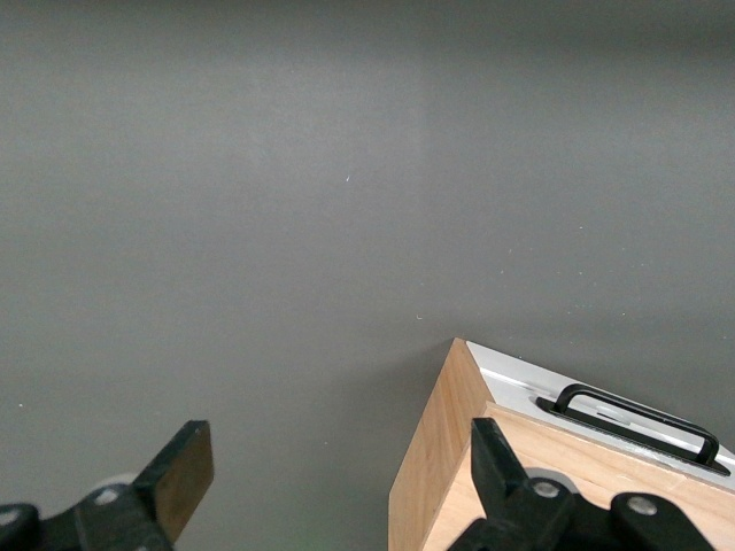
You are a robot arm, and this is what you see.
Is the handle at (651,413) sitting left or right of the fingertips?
right
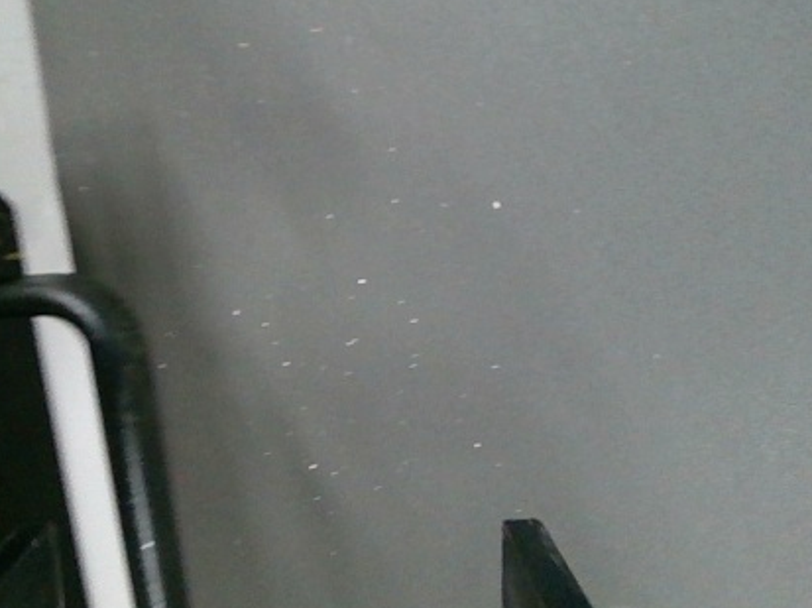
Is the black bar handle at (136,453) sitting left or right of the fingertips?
left
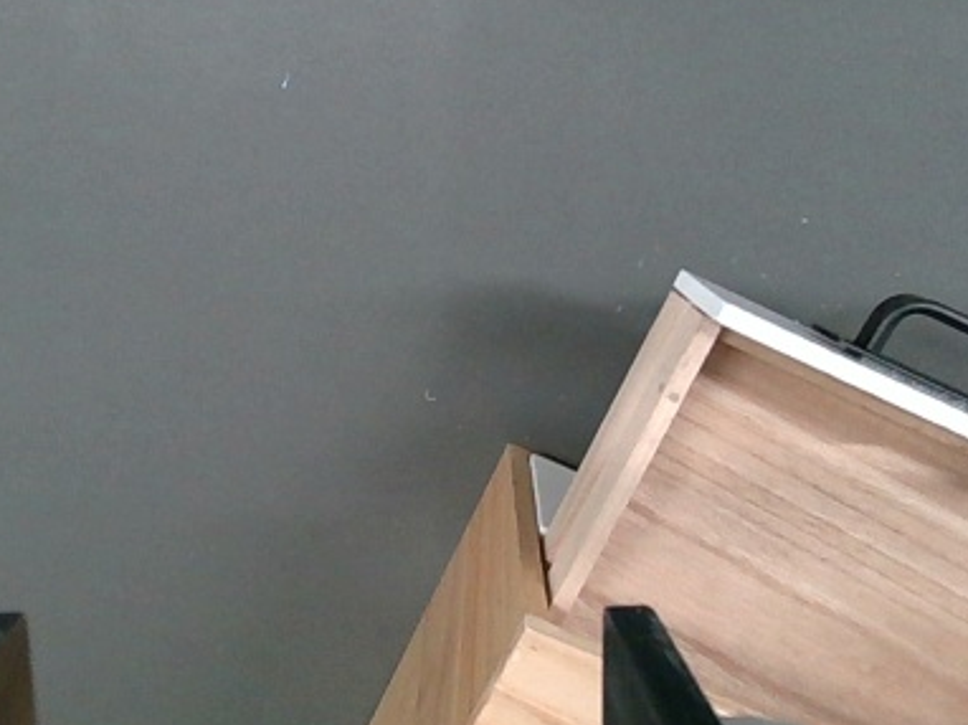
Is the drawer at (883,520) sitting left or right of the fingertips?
right
